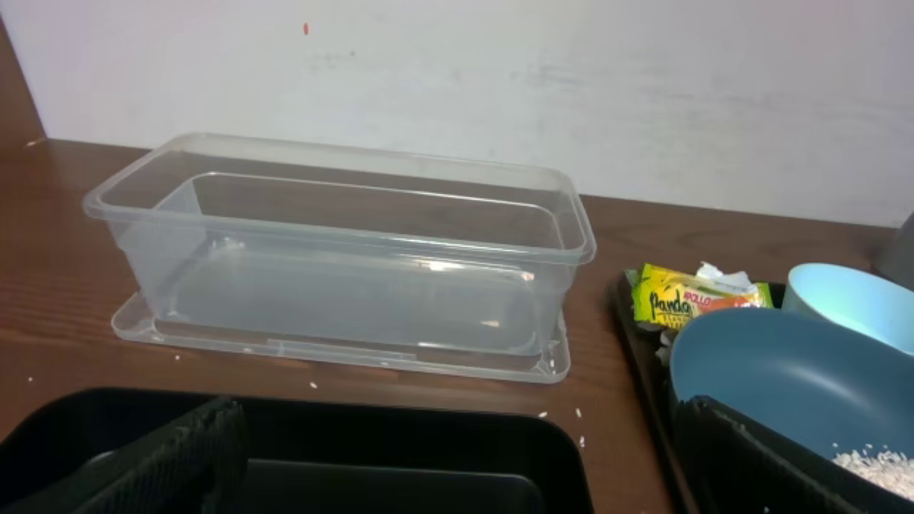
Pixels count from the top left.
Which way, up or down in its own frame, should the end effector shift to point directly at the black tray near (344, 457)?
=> down
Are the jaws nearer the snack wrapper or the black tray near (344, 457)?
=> the black tray
